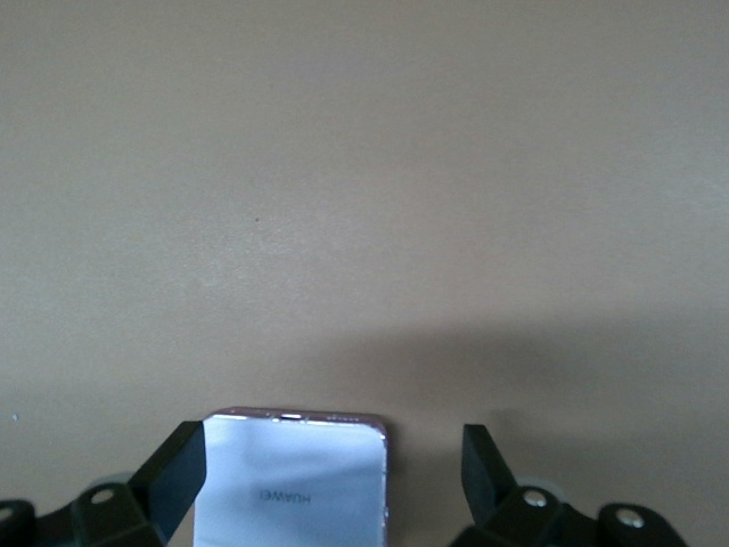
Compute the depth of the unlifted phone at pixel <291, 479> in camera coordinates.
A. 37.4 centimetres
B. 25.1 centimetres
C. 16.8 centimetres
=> C. 16.8 centimetres
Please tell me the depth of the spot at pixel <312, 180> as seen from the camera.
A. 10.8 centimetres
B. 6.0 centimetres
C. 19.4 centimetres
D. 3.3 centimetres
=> C. 19.4 centimetres
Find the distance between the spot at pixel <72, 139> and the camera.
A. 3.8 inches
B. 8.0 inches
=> B. 8.0 inches
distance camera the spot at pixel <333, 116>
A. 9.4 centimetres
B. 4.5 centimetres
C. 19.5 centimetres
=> C. 19.5 centimetres
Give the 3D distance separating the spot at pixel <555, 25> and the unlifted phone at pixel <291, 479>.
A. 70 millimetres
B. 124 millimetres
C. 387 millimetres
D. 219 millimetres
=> D. 219 millimetres
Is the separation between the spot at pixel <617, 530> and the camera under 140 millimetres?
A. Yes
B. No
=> A. Yes
